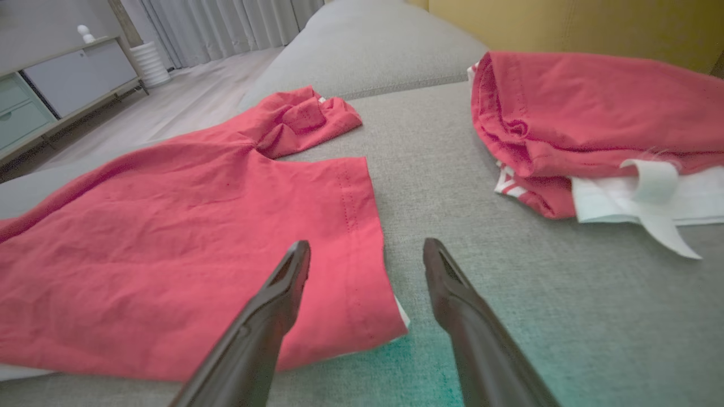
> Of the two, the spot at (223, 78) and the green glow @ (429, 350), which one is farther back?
Farther: the spot at (223, 78)
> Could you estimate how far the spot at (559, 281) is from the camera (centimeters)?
Approximately 12.9 cm.
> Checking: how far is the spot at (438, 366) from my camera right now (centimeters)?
Approximately 11.5 cm.
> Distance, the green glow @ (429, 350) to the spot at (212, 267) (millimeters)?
Close to 115 mm.
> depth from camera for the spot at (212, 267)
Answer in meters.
The spot at (212, 267) sits about 0.146 m away.
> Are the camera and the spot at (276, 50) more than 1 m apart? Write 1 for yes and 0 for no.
1
